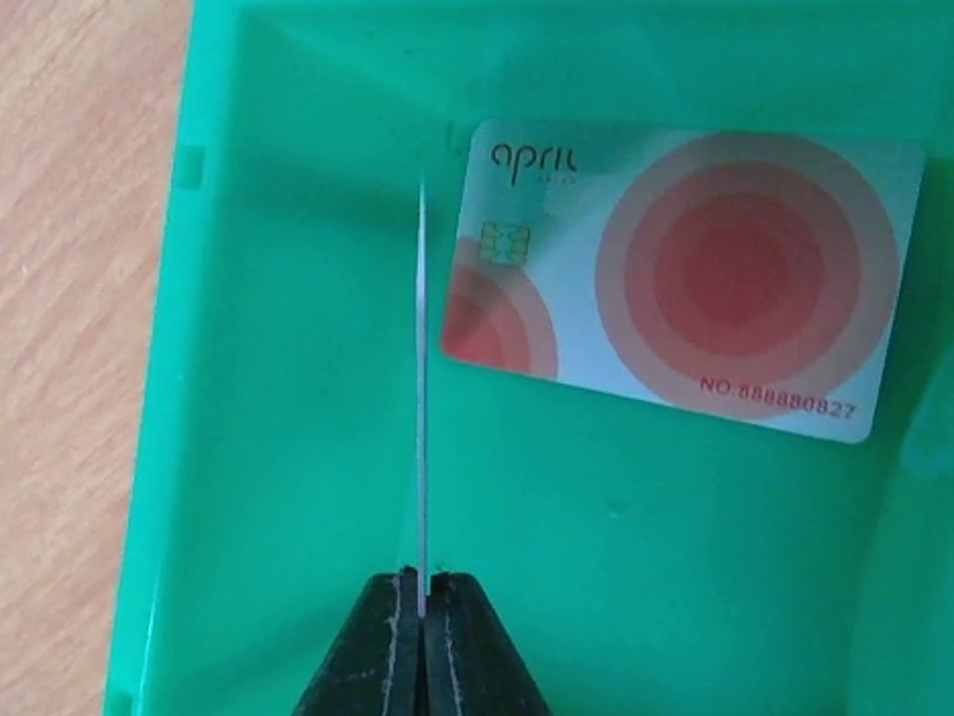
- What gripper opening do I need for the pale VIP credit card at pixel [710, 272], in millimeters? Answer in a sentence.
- To grasp the pale VIP credit card at pixel [710, 272], the gripper must open about 53 millimetres.
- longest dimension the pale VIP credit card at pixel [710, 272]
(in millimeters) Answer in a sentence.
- The physical length of the pale VIP credit card at pixel [710, 272] comes to roughly 85 millimetres.
